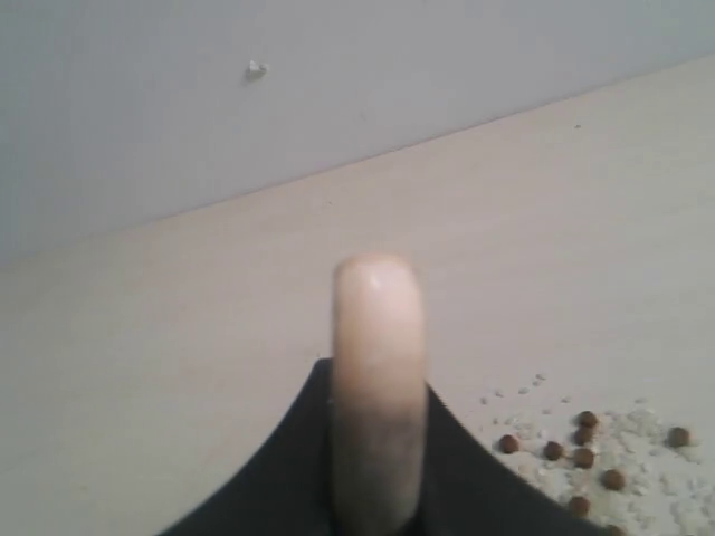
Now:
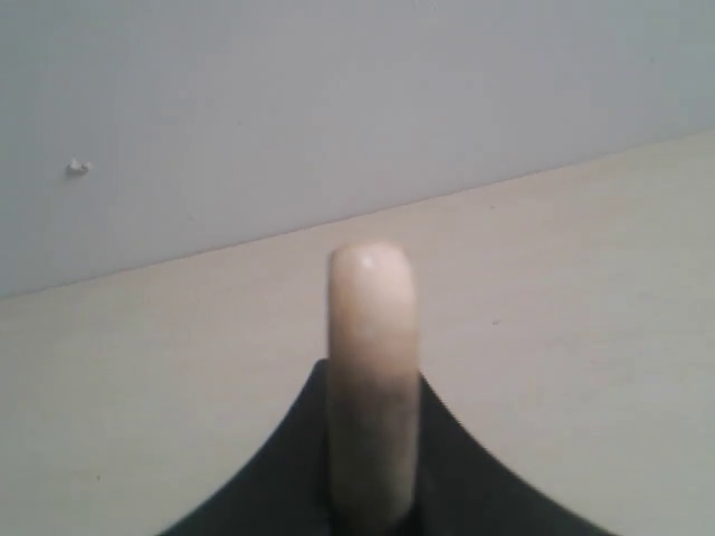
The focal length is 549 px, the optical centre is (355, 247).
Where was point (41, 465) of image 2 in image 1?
[248, 345]
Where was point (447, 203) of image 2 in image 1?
[655, 82]
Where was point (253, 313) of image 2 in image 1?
[437, 206]
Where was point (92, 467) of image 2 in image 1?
[299, 347]
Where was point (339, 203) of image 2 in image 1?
[519, 92]
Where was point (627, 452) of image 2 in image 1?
out of view
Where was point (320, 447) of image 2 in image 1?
on the gripper
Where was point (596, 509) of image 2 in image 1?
out of view
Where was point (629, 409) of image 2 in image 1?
out of view
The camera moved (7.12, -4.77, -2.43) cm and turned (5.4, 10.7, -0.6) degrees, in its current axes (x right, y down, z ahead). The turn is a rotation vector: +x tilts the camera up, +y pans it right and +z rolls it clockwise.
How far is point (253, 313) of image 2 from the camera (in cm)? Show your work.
In image 1: (437, 206)
Lens distortion: small
Corrected for the turn = (437, 206) rotated by (-5.4, -10.7, 0.6) degrees = (334, 258)
Shift in x = 334 - 253 = 81 px
Pixels from centre = 334 - 355 = -21 px
Depth = (focal length × move right - pixels from centre × move ahead) / shift = (549 × 7.12 - (-21) × (-2.43)) / 81 = (3908.88 - 51.03) / 81 = 3857.85 / 81 = 47.6 cm
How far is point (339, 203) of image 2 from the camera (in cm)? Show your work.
In image 1: (519, 92)
Lens distortion: small
Corrected for the turn = (519, 92) rotated by (-5.4, -10.7, 0.6) degrees = (411, 152)
Shift in x = 411 - 339 = 72 px
Pixels from centre = 411 - 355 = 56 px
Depth = (focal length × move right - pixels from centre × move ahead) / shift = (549 × 7.12 - 56 × (-2.43)) / 72 = (3908.88 - (-136.08)) / 72 = 4044.96 / 72 = 56.2 cm
